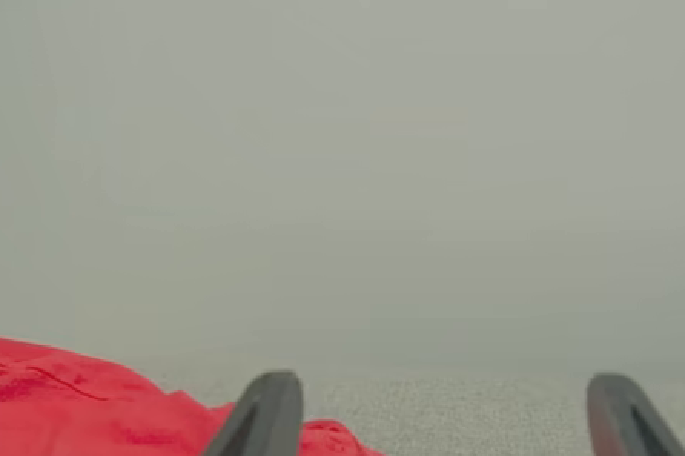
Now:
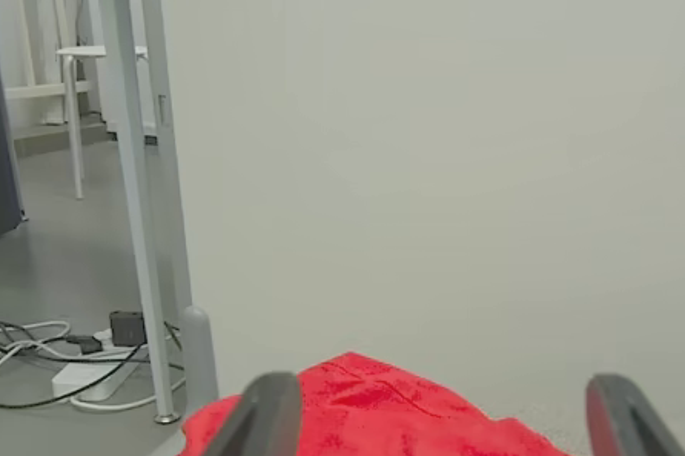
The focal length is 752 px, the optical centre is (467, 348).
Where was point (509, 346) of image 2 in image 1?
[255, 308]
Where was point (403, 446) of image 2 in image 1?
[48, 441]
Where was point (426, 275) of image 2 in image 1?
[152, 241]
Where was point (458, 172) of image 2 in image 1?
[167, 123]
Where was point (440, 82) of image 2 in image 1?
[129, 22]
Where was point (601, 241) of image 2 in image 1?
[333, 187]
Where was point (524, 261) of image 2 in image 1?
[256, 216]
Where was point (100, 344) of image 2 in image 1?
out of view
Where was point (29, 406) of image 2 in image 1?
out of view
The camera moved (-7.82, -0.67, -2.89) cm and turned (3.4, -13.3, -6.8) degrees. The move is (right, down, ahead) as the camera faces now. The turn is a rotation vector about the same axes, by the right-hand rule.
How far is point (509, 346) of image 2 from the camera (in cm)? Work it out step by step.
In image 1: (255, 308)
Lens distortion: small
Without the rotation = (255, 308) rotated by (-3.4, 13.3, 6.8) degrees = (438, 340)
Parallax in x = 438 − 509 = -71 px
Pixels from centre = 438 − 467 = -29 px
Depth = (focal length × move right − pixels from centre × move ahead) / parallax = (752 × (-7.82) − (-29) × (-2.89)) / (-71) = (-5880.64 − 83.81) / (-71) = -5964.45 / (-71) = 84.0 cm
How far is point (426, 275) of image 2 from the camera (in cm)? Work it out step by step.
In image 1: (152, 241)
Lens distortion: small
Without the rotation = (152, 241) rotated by (-3.4, 13.3, 6.8) degrees = (354, 268)
Parallax in x = 354 − 426 = -72 px
Pixels from centre = 354 − 467 = -113 px
Depth = (focal length × move right − pixels from centre × move ahead) / parallax = (752 × (-7.82) − (-113) × (-2.89)) / (-72) = (-5880.64 − 326.57) / (-72) = -6207.21 / (-72) = 86.2 cm
